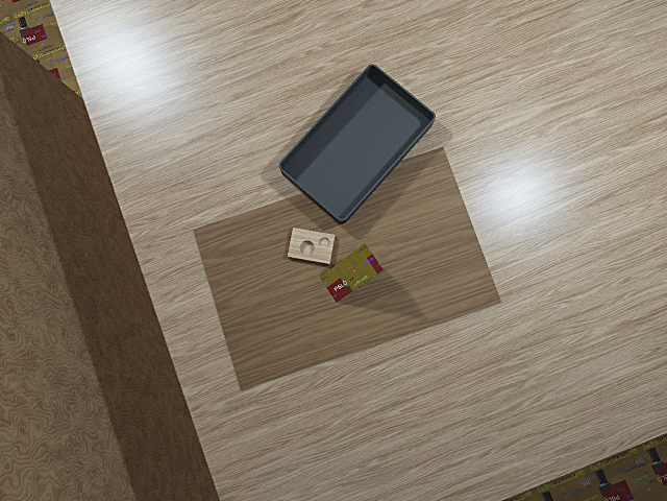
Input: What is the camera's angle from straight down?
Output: 7°
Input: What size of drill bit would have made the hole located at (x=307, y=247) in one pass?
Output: 25 millimetres
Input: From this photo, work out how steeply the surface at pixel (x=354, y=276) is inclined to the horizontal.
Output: 42°
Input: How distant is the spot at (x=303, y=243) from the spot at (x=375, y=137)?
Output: 219 millimetres
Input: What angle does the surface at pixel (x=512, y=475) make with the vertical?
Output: 90°
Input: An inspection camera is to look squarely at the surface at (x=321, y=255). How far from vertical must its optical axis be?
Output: 0°
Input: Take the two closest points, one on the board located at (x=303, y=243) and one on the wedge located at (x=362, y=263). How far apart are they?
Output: 9 millimetres
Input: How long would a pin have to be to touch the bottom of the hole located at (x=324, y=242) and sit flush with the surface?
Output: 3 millimetres
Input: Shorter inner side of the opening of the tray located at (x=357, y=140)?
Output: 139 millimetres
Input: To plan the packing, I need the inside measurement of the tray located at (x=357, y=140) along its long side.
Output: 233 millimetres
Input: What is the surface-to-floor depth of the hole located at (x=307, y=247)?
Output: 7 millimetres
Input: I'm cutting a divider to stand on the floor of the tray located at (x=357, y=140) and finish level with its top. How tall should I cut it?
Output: 28 millimetres
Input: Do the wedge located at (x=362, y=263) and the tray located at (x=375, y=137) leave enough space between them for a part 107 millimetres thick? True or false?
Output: false
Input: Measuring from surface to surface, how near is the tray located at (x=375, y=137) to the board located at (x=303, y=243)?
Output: 21 millimetres
